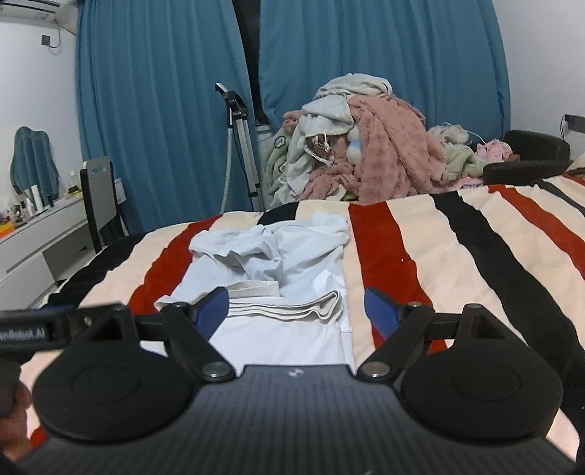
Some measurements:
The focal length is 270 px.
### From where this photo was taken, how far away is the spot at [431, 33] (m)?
1.270

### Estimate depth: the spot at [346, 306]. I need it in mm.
337

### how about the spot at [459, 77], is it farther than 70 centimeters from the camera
Yes

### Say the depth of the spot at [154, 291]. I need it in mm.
416

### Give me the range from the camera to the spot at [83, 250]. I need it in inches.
56.2

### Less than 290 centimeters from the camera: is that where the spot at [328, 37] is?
Yes

